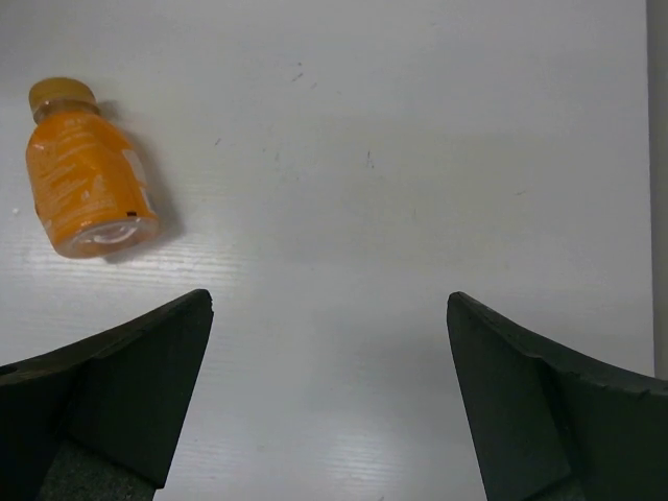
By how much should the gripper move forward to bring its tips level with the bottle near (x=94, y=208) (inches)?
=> 3.6
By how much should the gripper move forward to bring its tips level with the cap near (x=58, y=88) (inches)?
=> 6.8
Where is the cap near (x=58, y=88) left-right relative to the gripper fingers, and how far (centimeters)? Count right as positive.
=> -18.5
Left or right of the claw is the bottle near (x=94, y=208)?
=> left
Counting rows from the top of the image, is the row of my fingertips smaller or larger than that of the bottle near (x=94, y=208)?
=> larger
